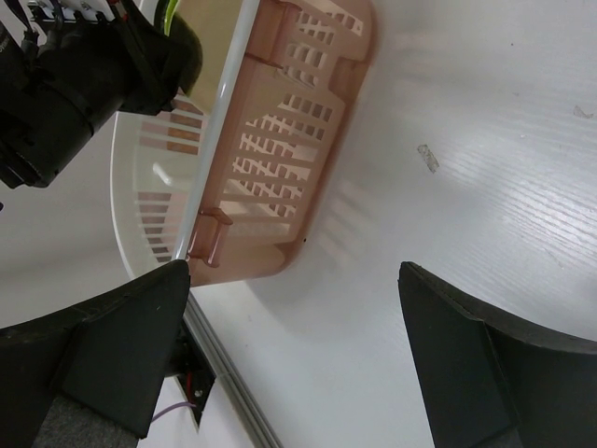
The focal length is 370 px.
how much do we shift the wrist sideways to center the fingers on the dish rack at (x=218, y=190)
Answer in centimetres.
Left by 7.2 centimetres.
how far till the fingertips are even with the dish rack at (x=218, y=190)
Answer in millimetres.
146 millimetres.
